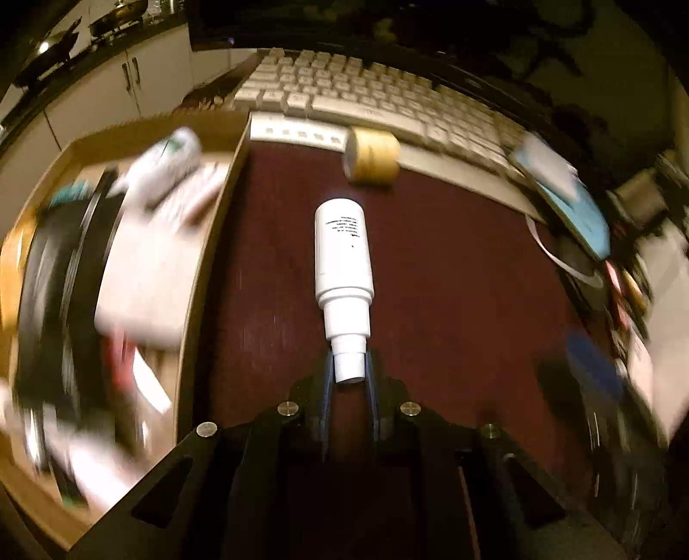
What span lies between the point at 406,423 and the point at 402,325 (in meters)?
0.08

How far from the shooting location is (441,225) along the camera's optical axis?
0.19 metres

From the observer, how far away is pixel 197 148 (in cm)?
15.7

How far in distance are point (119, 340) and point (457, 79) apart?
40.2 centimetres

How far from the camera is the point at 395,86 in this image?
0.21 metres

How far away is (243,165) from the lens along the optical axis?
0.17 meters

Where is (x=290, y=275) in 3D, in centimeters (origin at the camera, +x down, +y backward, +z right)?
(-0.9, -14.7, -3.1)

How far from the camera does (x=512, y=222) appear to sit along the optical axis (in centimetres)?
21.2

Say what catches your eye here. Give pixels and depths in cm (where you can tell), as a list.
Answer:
- cardboard box (215, 224)
- white keyboard (365, 97): 20.1 cm
- white spray bottle (343, 254): 13.2 cm
- small yellow jar (372, 157): 16.7 cm

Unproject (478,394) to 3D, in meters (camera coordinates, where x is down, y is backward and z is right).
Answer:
(0.063, -0.138, 0.081)

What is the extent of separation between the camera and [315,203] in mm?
172

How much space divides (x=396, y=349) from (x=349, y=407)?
0.135 feet

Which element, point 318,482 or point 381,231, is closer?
point 318,482

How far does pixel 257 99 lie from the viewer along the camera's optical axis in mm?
182

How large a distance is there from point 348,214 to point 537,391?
181 mm

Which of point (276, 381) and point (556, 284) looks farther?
point (556, 284)

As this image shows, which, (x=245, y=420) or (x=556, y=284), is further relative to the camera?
(x=556, y=284)

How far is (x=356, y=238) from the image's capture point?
0.455 feet
